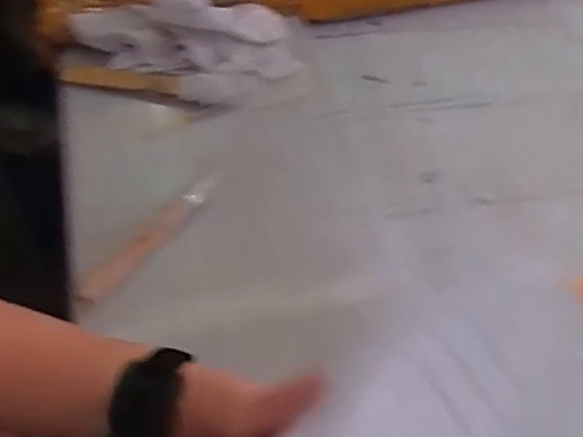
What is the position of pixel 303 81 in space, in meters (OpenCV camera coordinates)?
(0.013, -0.142, 0.707)

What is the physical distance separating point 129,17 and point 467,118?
36.9 centimetres

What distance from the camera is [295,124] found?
2.299ft

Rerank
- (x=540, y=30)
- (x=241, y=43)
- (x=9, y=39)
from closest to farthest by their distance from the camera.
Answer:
(x=241, y=43) < (x=540, y=30) < (x=9, y=39)

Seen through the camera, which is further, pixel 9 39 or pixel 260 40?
pixel 9 39

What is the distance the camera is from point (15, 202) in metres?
1.317

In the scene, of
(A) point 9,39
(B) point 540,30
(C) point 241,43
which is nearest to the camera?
(C) point 241,43

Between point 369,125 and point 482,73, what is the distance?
141 millimetres

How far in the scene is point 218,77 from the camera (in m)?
0.677

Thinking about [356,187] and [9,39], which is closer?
[356,187]

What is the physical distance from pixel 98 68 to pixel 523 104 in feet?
1.471

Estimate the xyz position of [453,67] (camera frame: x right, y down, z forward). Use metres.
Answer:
(0.178, -0.167, 0.741)

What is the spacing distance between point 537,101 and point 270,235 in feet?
1.167

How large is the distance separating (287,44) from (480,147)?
237 mm

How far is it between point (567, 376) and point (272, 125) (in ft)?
1.329

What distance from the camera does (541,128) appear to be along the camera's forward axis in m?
0.732

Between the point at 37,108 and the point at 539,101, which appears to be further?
the point at 37,108

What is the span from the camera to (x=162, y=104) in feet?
2.238

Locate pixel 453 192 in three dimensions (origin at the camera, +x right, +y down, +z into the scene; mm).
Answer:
(176, -29, 735)

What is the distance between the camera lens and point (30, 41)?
110.6cm

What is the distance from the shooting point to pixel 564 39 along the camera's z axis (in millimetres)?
736

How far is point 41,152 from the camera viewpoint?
1248 mm

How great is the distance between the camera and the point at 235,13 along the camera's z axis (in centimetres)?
70.3
